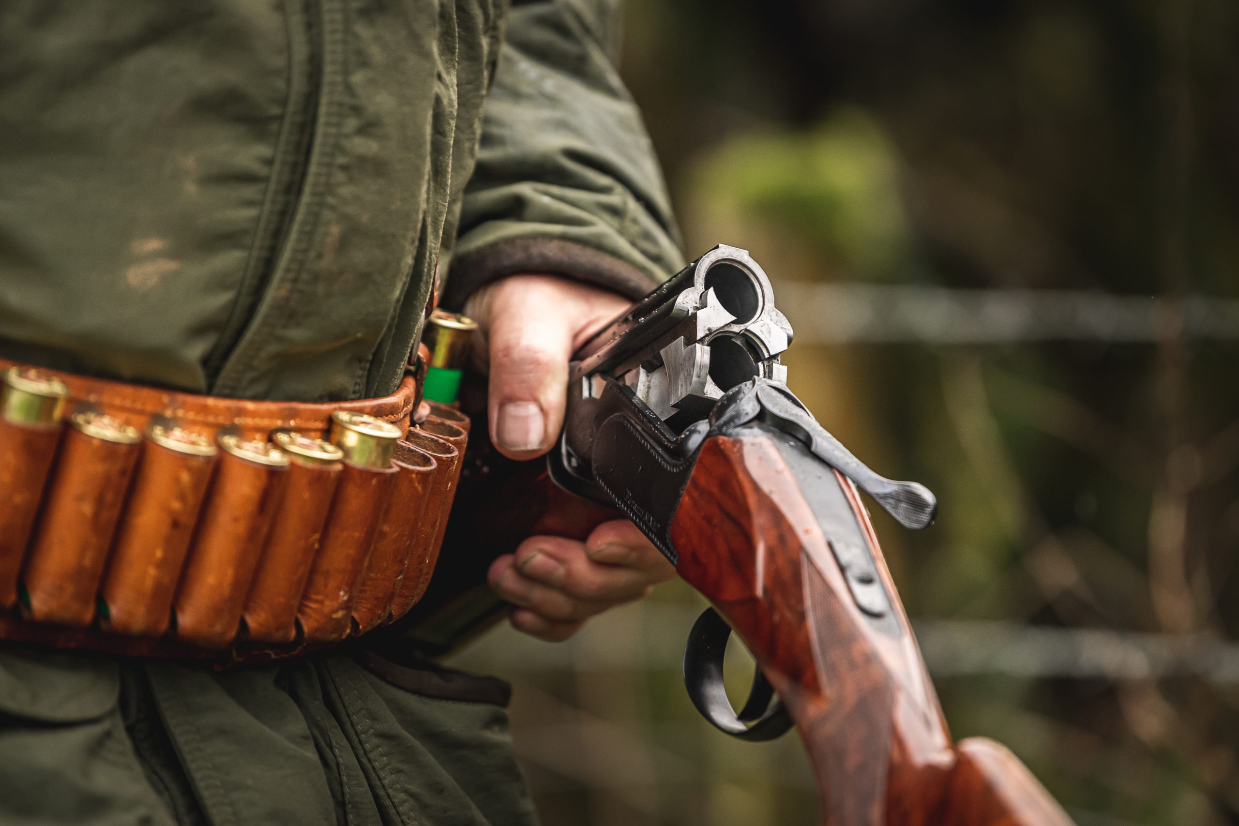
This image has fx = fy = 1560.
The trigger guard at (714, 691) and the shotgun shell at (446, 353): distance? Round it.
About 0.18 metres.

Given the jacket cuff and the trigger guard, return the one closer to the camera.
The trigger guard.

